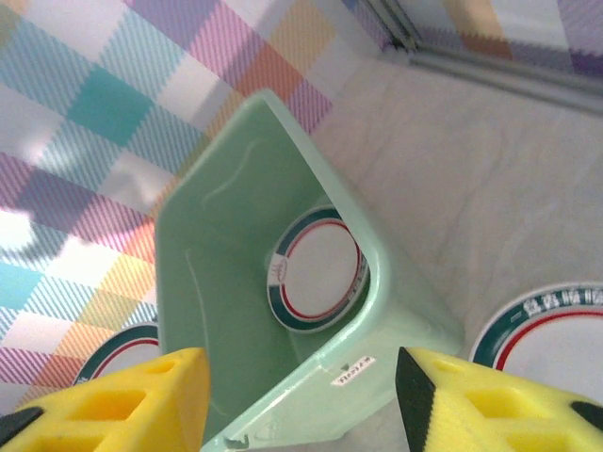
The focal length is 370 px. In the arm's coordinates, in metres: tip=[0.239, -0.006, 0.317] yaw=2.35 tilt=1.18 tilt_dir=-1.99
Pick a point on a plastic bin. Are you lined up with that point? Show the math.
Plastic bin: at (279, 393)
Where the gripper would land if it went straight down: (569, 430)
Gap right in the picture ≈ -0.129 m
Gap up in the picture ≈ 0.020 m
Picture right, in the arm's axes = (cos(yaw), sin(yaw)) = (cos(2.35), sin(2.35)) = (-0.703, 0.711)
Picture up, in the arm's axes = (-sin(yaw), cos(yaw)) = (-0.711, -0.703)
Move = gap right × picture right + gap up × picture up = -0.129 × (-0.703, 0.711) + 0.020 × (-0.711, -0.703) = (0.076, -0.106) m
New position = tip + move = (0.239, -0.006) + (0.076, -0.106) = (0.315, -0.112) m
Length of the move = √(0.076² + (-0.106)²) = 0.130 m
Lined up (within 0.02 m)? 0.130 ≥ 0.02, so no
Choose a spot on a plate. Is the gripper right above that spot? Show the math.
Plate: at (318, 268)
Where the gripper would land if it went straight down: (569, 430)
Gap right in the picture ≈ -0.227 m
Gap up in the picture ≈ 0.211 m
Picture right, in the arm's axes = (cos(yaw), sin(yaw)) = (cos(2.35), sin(2.35)) = (-0.703, 0.711)
Picture up, in the arm's axes = (-sin(yaw), cos(yaw)) = (-0.711, -0.703)
Move = gap right × picture right + gap up × picture up = -0.227 × (-0.703, 0.711) + 0.211 × (-0.711, -0.703) = (0.010, -0.310) m
New position = tip + move = (0.239, -0.006) + (0.010, -0.310) = (0.249, -0.316) m
Length of the move = √(0.010² + (-0.310)²) = 0.310 m
Lined up (within 0.02 m)? 0.310 ≥ 0.02, so no
